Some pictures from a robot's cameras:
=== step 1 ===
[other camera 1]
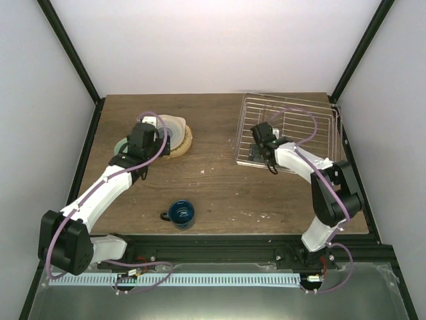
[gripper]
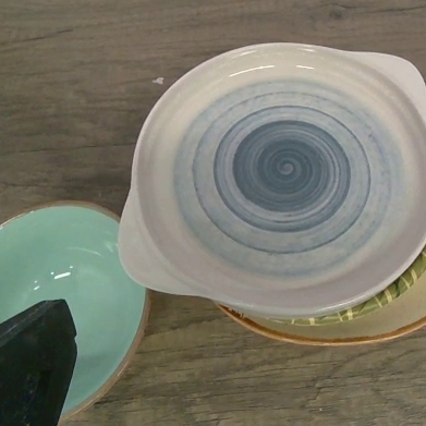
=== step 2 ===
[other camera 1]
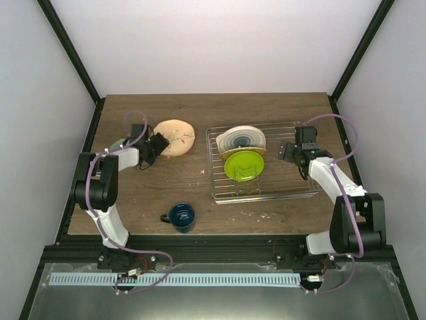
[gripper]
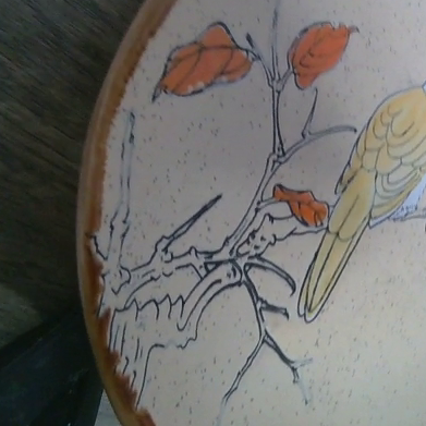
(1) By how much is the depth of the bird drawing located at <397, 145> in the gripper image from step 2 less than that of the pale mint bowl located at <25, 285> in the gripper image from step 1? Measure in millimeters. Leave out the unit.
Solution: 122
